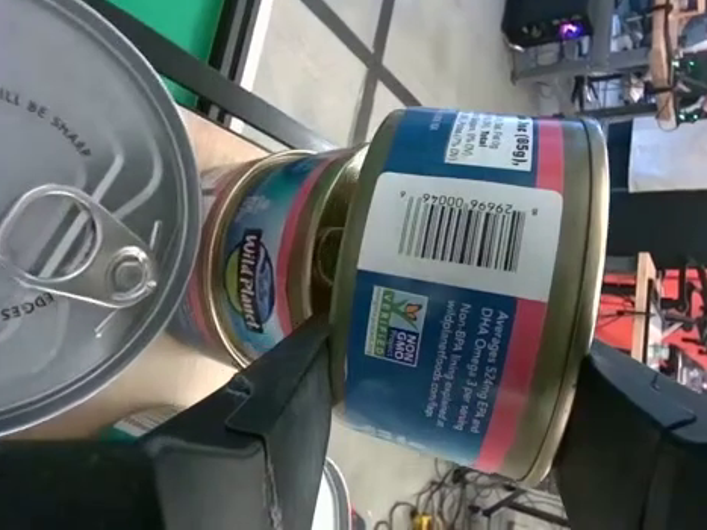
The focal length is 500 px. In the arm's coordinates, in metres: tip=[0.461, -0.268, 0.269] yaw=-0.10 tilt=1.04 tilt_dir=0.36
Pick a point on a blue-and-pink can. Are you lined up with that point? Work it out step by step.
Blue-and-pink can: at (471, 280)
Spot straight below the gripper: (244, 320)
Error right in the image ~ -0.018 m (measured parallel to the ground, though from here the point appears right of the landing spot)
Error up in the image ~ 0.013 m
Image right, in the arm's axes = (cos(yaw), sin(yaw)) = (cos(-0.10), sin(-0.10)) = (0.995, -0.100)
Image up, in the arm's axes = (-sin(yaw), cos(yaw)) = (0.100, 0.995)
Move = error right * image right + error up * image up = -0.018 * (0.995, -0.100) + 0.013 * (0.100, 0.995) = (-0.017, 0.015) m
Target = tip + move = (0.461, -0.268) + (-0.017, 0.015) = (0.444, -0.253) m
Length of the move = sqrt((-0.017)**2 + 0.015**2) = 0.023 m
Lined up (within 0.02 m)? 0.023 >= 0.02, so no
